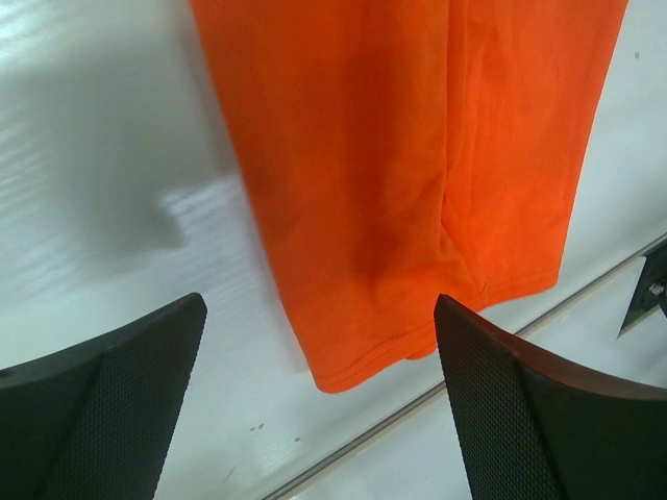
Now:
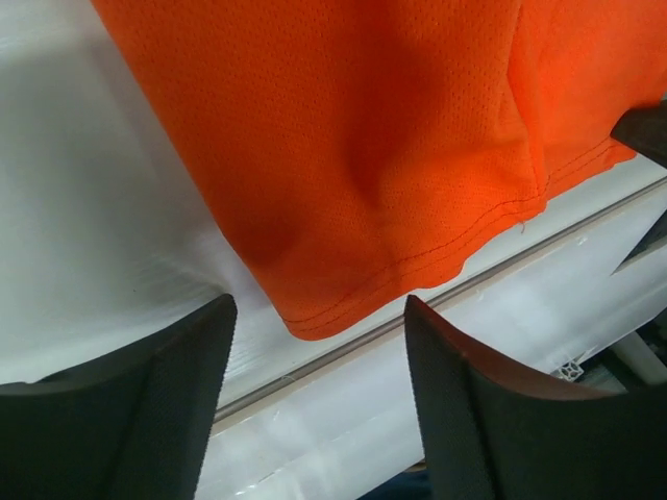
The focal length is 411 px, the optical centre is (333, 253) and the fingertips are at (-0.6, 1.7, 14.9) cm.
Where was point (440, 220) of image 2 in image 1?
[416, 310]
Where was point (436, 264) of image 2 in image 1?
[417, 340]
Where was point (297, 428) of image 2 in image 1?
[361, 495]
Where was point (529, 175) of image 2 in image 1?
[470, 281]
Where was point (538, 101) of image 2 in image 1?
[470, 241]
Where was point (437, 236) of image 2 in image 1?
[415, 321]
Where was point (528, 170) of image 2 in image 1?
[469, 278]
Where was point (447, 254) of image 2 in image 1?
[424, 334]
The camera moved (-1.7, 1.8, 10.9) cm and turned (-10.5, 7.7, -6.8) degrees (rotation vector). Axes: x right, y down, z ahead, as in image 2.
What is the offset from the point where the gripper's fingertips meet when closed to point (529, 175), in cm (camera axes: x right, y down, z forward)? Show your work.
Match in image 1: (470, 281)
Lens distortion: small
Corrected for the turn = (470, 281) rotated by (10.5, -7.7, 6.8) degrees = (411, 218)
Parallax in x = 411 - 529 = -118 px
Pixels from centre = 411 - 333 = 78 px
Depth = (focal length · move right - pixels from centre · move ahead) / parallax = (411 · (-1.7) - 78 · 10.9) / (-118) = (-698.7 - 850.2) / (-118) = -1548.9 / (-118) = 13.1 cm
Right of the camera = (x - centre x) · depth / focal length = (529 - 333) · 13.1 / 411 = 6.2 cm
Down from the camera = (y - centre y) · depth / focal length = (175 - 253) · 13.1 / 411 = -2.5 cm
From the fingertips = (right, down, depth) - fingertips = (6.2, -2.5, 13.1) - (-0.6, 1.7, 14.9) = (6.8, -4.2, -1.8) cm
Is that point where the fingertips would close? no
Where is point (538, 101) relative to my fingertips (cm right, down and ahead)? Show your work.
Match in image 1: (470, 241)
Lens distortion: small
Corrected for the turn = (470, 241) rotated by (10.5, -7.7, 6.8) degrees = (418, 179)
Parallax in x = 418 - 538 = -120 px
Pixels from centre = 418 - 333 = 85 px
Depth = (focal length · move right - pixels from centre · move ahead) / parallax = (411 · (-1.7) - 85 · 10.9) / (-120) = (-698.7 - 926.5) / (-120) = -1625.2 / (-120) = 13.5 cm
Right of the camera = (x - centre x) · depth / focal length = (538 - 333) · 13.5 / 411 = 6.7 cm
Down from the camera = (y - centre y) · depth / focal length = (101 - 253) · 13.5 / 411 = -5.0 cm
From the fingertips = (right, down, depth) - fingertips = (6.7, -5.0, 13.5) - (-0.6, 1.7, 14.9) = (7.3, -6.7, -1.4) cm
Is that point where the fingertips would close? no
